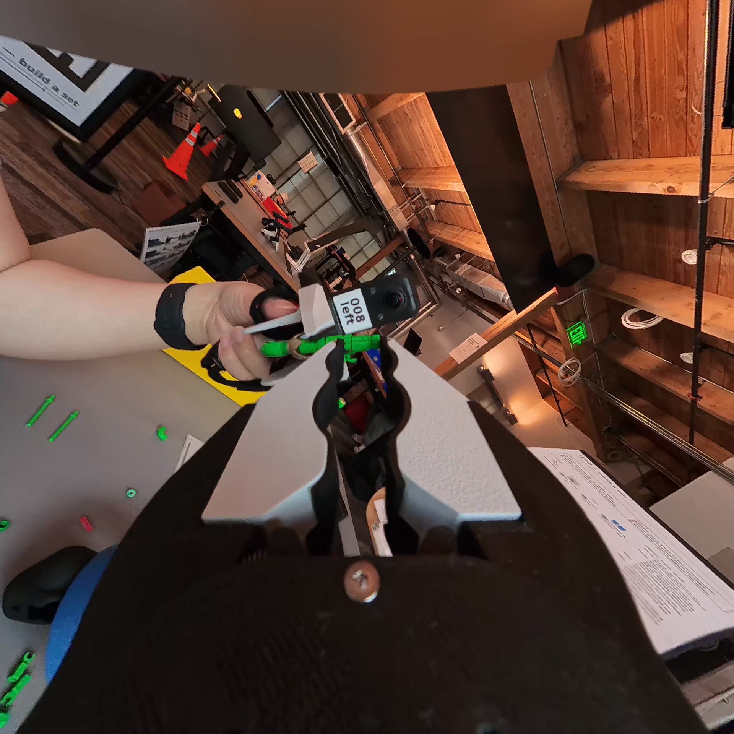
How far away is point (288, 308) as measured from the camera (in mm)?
208

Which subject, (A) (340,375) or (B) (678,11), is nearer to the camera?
(A) (340,375)

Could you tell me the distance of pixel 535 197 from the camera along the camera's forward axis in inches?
118.21

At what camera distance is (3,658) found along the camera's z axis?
21.1 centimetres

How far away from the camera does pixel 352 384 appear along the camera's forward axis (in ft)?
11.79

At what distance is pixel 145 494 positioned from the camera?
365 mm

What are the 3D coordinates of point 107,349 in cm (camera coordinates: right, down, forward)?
(-24.6, -1.7, 29.2)

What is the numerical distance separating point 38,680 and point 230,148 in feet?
17.82

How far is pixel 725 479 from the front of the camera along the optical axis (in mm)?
3187

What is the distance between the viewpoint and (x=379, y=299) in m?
0.29

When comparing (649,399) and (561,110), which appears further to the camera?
(649,399)

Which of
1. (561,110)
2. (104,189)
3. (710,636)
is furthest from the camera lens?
(561,110)

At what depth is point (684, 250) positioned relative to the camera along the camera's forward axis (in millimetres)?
2645

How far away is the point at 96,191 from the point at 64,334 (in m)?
2.84

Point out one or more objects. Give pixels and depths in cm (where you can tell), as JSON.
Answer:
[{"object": "grey table", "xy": [99, 457], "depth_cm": 34.9}, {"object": "stem", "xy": [278, 349], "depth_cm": 15.4}, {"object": "ring", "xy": [131, 493]}]

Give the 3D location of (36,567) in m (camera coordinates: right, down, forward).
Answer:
(-0.247, 0.150, 0.230)

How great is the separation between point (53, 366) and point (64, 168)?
2.71 meters

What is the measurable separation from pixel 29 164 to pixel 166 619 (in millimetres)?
2855
